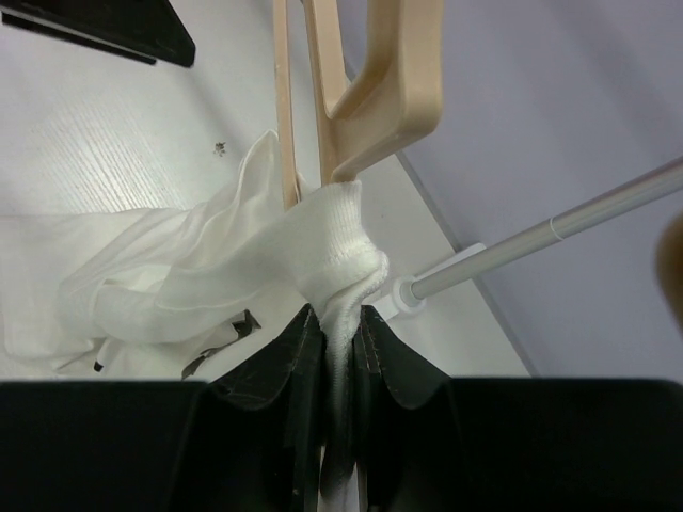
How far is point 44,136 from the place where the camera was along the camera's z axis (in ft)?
1.387

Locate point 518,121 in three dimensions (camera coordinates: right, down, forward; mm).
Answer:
(235, -174, 545)

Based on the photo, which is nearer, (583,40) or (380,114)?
(380,114)

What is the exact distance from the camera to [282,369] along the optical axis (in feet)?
0.281

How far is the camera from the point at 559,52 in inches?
18.72

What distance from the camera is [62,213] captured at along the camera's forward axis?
411 millimetres

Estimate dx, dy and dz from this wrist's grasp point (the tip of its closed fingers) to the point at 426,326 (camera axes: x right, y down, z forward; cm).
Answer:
(12.6, 8.3, 44.9)

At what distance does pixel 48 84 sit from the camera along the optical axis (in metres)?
0.439

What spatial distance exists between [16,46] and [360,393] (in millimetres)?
544

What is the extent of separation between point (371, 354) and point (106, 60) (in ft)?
1.744

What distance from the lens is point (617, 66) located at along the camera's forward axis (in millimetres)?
444

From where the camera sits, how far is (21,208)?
1.298 ft

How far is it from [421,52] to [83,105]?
495 millimetres

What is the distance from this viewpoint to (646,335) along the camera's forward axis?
0.553 m

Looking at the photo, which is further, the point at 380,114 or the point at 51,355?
the point at 51,355

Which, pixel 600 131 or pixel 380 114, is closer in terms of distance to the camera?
pixel 380 114

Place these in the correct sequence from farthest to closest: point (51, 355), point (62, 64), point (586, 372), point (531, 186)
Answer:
1. point (586, 372)
2. point (531, 186)
3. point (62, 64)
4. point (51, 355)

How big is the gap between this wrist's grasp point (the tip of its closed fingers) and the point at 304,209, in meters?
0.041

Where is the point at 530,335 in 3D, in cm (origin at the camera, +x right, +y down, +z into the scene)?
(31.7, 13.4, 68.7)

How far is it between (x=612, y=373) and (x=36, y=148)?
78.7 cm

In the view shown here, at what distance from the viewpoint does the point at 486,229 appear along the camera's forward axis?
0.655 meters

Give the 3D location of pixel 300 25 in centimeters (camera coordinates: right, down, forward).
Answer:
(-5.7, -35.1, 63.8)

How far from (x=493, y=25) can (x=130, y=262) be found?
497 mm

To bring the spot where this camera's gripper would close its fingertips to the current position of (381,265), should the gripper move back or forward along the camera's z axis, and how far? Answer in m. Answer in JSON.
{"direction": "back", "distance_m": 0.029}

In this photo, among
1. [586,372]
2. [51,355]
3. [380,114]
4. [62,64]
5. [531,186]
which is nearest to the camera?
[380,114]

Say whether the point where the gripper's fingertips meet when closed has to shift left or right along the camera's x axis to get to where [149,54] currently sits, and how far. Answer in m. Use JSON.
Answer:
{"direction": "left", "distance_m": 0.090}

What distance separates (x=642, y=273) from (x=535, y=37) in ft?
1.044
